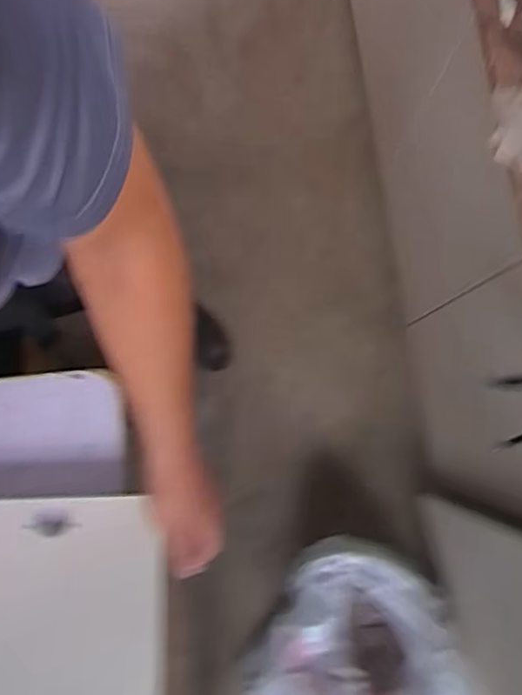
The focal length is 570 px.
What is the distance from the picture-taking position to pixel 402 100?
180.9 centimetres

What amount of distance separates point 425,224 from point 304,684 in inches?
57.54

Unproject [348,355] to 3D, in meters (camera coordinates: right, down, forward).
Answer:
(0.265, 0.021, 1.712)

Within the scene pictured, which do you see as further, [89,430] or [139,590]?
[139,590]

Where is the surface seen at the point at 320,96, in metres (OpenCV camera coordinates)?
(0.202, -0.855, 1.849)

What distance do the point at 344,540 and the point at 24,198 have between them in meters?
1.515

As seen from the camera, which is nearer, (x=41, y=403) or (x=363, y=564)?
(x=41, y=403)

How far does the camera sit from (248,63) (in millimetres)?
1893

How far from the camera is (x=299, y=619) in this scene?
1674 mm

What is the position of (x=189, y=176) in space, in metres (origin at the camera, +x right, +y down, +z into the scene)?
(-0.234, -0.562, 1.827)

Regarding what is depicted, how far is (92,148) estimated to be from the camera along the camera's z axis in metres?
0.286

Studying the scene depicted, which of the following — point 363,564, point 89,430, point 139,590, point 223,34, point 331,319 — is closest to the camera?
point 89,430

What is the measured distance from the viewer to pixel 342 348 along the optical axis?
5.638ft

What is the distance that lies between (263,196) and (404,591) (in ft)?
4.107

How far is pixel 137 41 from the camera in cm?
190.1

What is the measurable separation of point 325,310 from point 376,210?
382 millimetres

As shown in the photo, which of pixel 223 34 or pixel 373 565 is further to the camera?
pixel 223 34

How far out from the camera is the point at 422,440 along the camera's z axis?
1679mm

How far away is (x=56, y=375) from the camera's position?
2.460ft

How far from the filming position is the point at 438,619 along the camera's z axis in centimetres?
161.7

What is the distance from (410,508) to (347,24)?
1.582m

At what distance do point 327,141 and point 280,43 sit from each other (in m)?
0.400

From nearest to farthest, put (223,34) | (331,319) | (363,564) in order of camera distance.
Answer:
(363,564), (331,319), (223,34)
